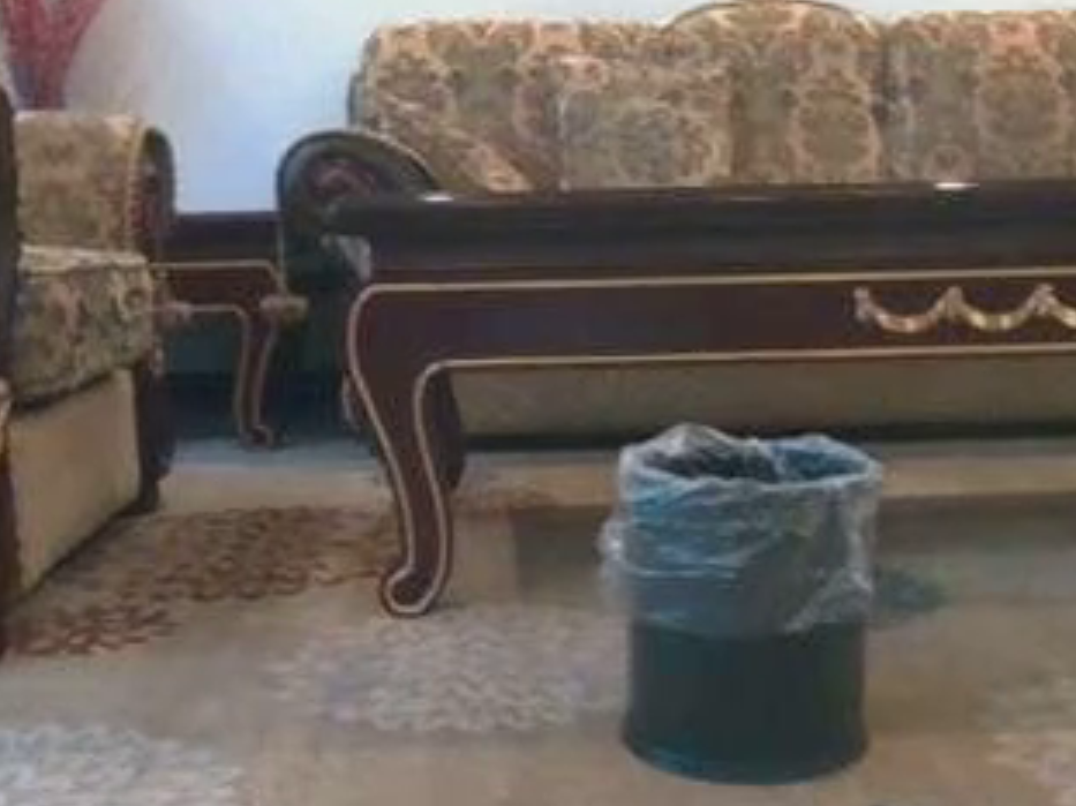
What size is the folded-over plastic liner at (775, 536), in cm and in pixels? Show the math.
Physical size ≈ 22.4 cm
Edge pixels: (608, 522), (870, 545)
Size in the image = √((870 − 608)² + (545 − 522)²) = 263 px
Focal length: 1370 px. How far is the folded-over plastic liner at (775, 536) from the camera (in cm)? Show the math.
Distance = focal length × physical size / size in the image = 1370 × 22.4 / 263 = 116.7 cm
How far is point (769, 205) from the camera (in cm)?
153.4
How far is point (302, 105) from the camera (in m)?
3.558
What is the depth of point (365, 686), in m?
1.455
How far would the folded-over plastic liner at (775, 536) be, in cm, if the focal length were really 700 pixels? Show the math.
Distance = focal length × physical size / size in the image = 700 × 22.4 / 263 = 59.6 cm
